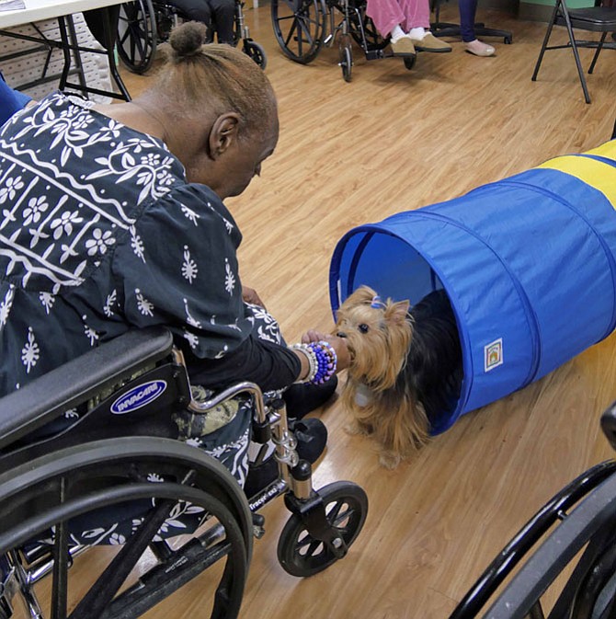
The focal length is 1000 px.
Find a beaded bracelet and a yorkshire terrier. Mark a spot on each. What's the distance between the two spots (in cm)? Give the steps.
Beaded bracelet: pixel (318, 361), depth ≈ 163.7 cm
Yorkshire terrier: pixel (400, 367), depth ≈ 199.5 cm
Gap across the image ≈ 17.0 cm
Depth gap = 199.5 - 163.7 = 35.8 cm
Straight-line distance = √(gap across the image² + depth gap²) = √(17.0² + 35.8²) = 39.6 cm
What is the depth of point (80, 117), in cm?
137.7
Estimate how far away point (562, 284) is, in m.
2.005
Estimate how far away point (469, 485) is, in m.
2.015
